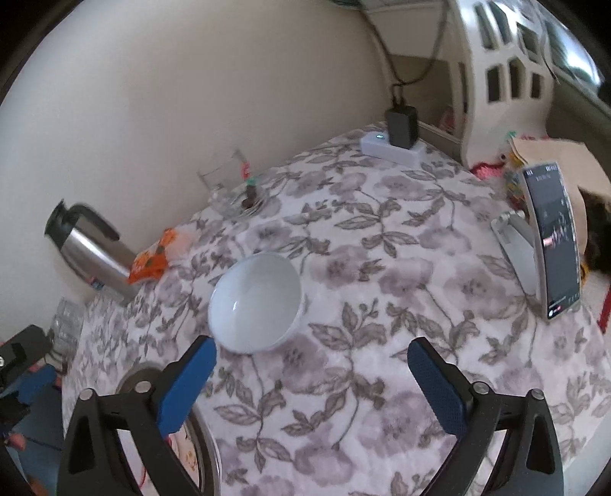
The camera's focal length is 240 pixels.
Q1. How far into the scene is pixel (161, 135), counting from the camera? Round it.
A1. The depth is 14 in.

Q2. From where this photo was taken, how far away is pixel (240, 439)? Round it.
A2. Somewhere near 8 in.

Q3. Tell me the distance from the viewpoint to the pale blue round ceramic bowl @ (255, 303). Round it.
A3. Its depth is about 11 in.

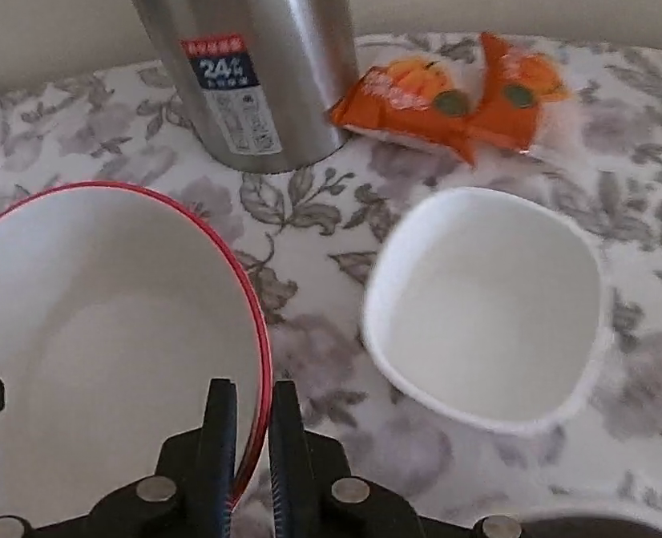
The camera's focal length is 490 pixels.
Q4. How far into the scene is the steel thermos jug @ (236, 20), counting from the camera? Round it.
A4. The depth is 9 in.

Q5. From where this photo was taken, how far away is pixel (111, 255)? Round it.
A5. Somewhere near 6 in.

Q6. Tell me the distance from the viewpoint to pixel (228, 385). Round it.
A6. Its depth is about 4 in.

